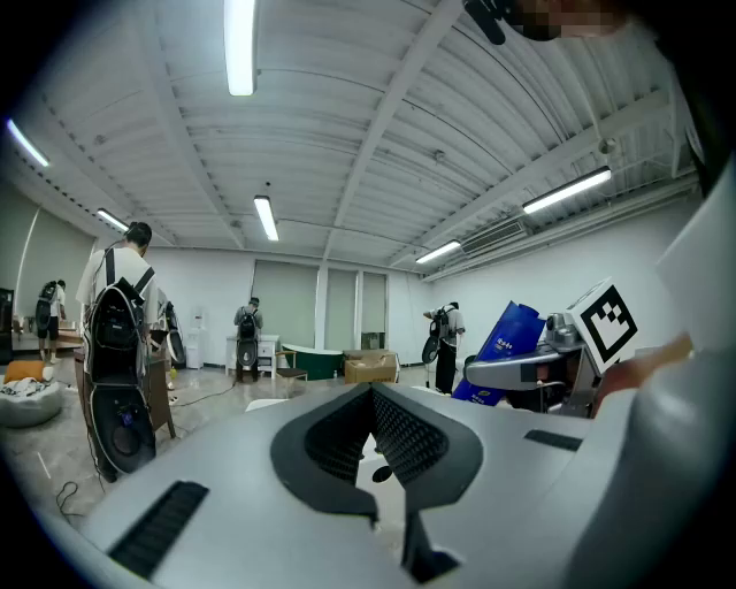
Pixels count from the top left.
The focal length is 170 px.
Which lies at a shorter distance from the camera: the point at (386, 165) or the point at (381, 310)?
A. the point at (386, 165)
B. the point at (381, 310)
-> A.
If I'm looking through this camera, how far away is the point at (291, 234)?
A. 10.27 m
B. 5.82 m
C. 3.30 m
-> C.
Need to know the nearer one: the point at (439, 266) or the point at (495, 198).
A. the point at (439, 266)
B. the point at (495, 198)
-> B.
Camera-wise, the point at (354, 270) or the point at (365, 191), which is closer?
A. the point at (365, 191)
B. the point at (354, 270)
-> A.
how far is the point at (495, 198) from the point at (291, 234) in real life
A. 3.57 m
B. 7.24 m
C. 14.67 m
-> A.
